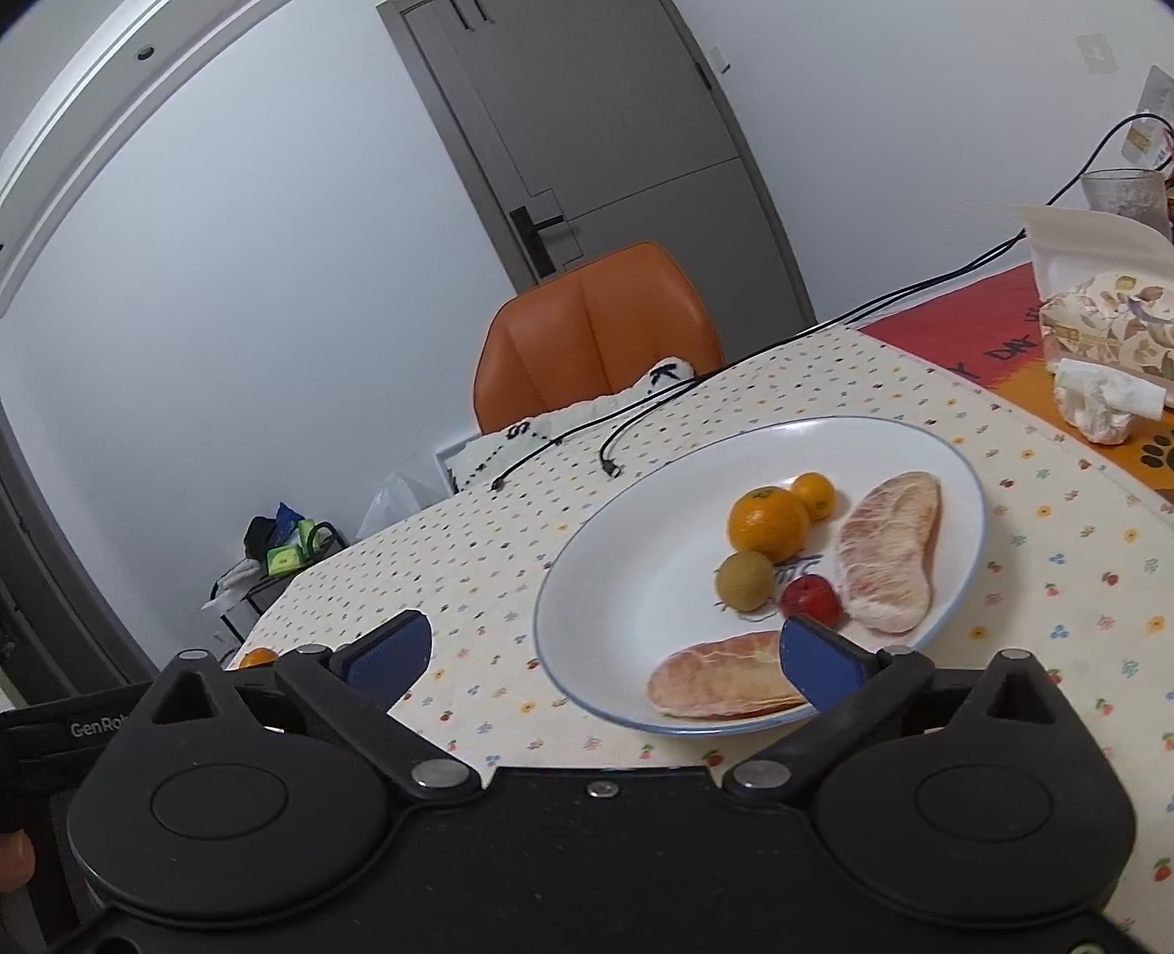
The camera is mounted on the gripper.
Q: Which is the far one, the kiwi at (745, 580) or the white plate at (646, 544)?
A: the white plate
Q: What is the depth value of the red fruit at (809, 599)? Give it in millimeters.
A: 199 mm
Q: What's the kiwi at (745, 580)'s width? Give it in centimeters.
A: 2.7 cm
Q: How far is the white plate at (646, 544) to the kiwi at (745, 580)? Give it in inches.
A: 3.3 in
